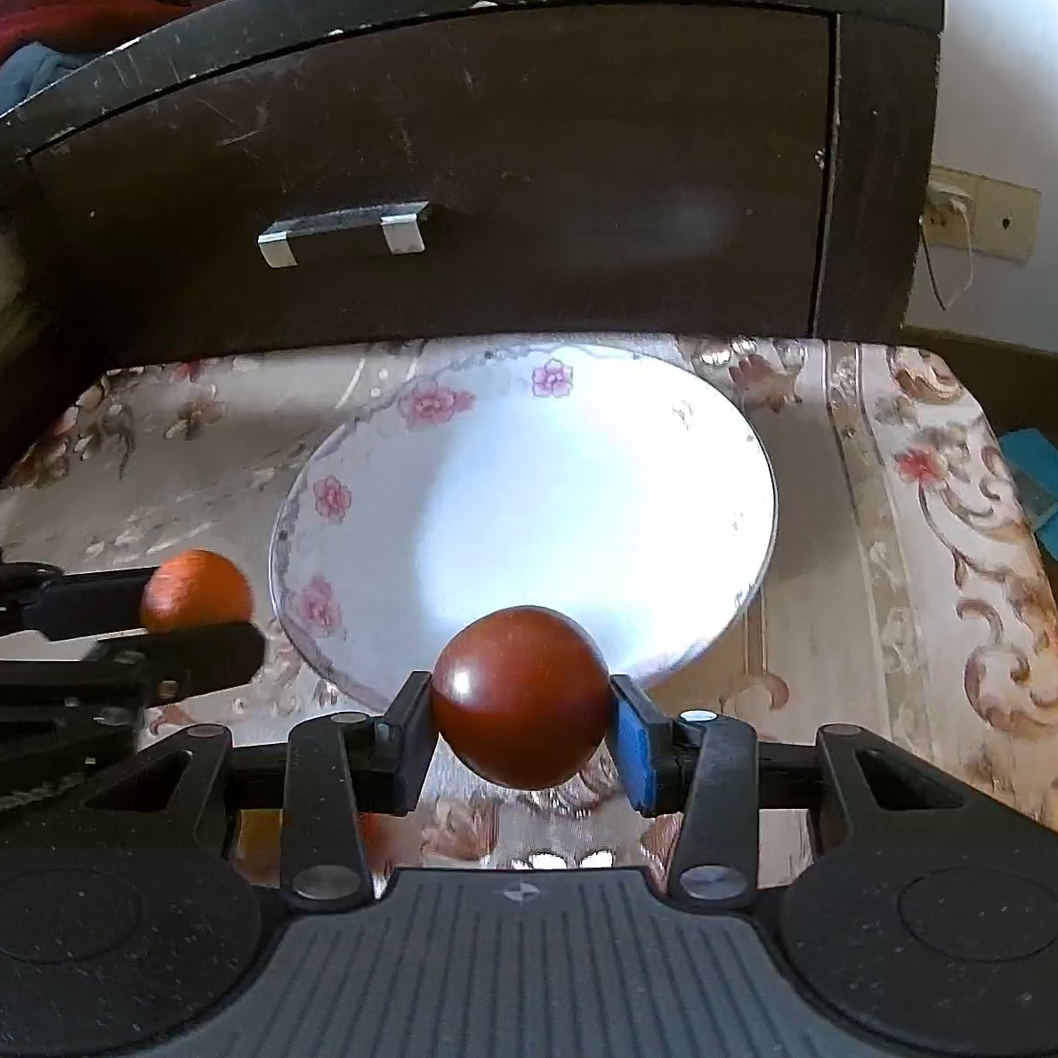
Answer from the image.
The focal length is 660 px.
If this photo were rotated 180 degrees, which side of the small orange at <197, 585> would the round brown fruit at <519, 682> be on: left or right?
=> left
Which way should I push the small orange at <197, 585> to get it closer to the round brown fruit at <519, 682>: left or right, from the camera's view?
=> right
